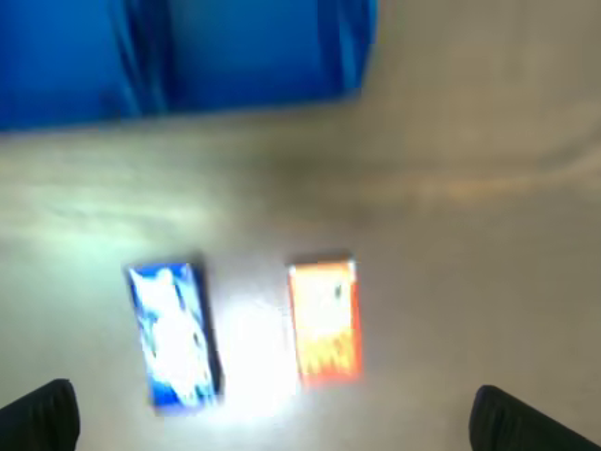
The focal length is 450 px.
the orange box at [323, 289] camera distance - 0.242 m
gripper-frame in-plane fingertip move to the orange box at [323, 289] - right 0.023 m, down 0.054 m
